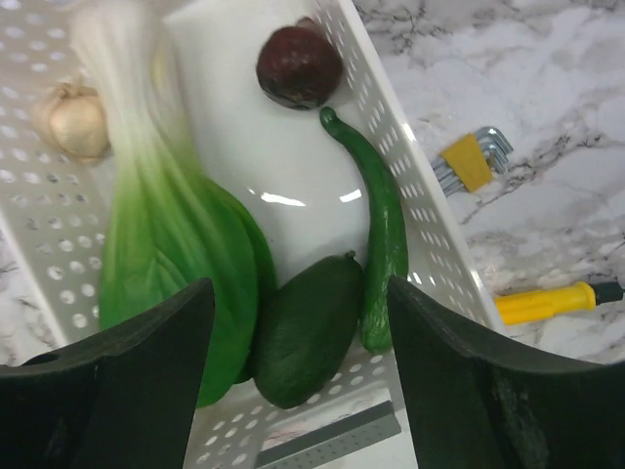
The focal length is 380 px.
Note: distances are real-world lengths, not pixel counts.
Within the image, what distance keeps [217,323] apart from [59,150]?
155 mm

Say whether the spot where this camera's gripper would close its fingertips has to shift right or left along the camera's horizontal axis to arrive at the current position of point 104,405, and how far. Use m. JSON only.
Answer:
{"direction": "left", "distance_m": 0.034}

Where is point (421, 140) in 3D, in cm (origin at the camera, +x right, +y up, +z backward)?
(7.0, 6.4, -25.3)

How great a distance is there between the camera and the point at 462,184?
0.250 meters

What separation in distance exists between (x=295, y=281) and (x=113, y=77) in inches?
6.13

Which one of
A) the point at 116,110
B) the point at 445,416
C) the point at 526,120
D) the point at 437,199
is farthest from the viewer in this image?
the point at 526,120

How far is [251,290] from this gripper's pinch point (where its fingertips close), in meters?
0.080

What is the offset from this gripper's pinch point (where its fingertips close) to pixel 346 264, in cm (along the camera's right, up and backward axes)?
(2.5, 0.3, -8.2)

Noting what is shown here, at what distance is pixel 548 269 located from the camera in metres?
0.253

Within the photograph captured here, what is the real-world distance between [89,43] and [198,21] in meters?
0.074

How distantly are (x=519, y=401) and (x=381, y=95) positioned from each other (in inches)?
6.03

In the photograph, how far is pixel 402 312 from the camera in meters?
0.123

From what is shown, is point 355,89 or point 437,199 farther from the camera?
point 355,89

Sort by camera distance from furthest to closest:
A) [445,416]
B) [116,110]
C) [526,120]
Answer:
1. [526,120]
2. [116,110]
3. [445,416]

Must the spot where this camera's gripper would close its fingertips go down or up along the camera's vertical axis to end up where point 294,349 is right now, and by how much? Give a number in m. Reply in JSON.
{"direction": "down", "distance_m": 0.044}

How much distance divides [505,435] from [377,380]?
16.9 centimetres

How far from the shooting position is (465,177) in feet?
0.812

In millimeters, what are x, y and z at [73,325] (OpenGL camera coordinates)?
(-131, -48, -205)

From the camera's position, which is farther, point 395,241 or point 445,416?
point 395,241

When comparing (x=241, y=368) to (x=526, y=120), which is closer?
(x=241, y=368)

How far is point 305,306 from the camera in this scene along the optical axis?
0.221 m

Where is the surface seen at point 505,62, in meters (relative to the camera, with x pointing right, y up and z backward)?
(0.123, 0.113, -0.245)

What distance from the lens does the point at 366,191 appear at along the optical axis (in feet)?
0.842

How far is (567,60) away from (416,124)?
103mm

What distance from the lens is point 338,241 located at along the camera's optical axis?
0.261m

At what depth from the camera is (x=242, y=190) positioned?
26.5cm

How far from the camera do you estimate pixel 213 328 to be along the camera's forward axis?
209 millimetres
